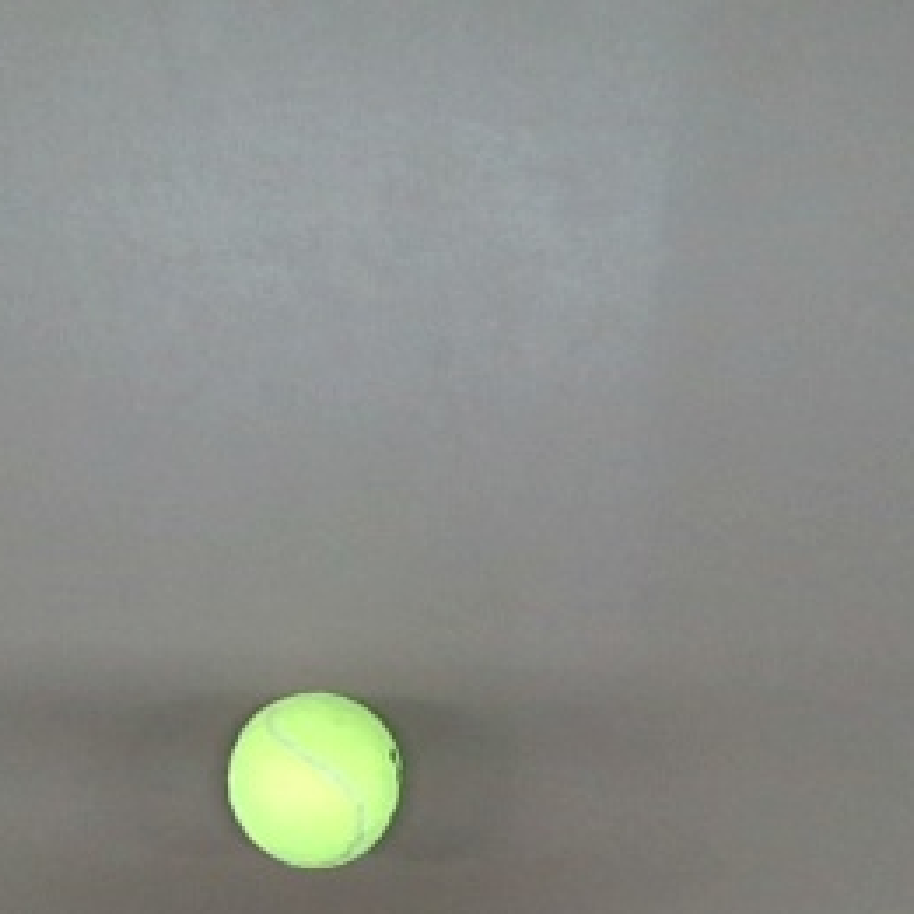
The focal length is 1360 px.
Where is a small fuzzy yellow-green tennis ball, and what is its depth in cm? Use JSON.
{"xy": [316, 775], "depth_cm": 46.3}
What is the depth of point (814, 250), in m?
0.51
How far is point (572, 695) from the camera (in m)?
0.54
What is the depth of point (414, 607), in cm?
53.8
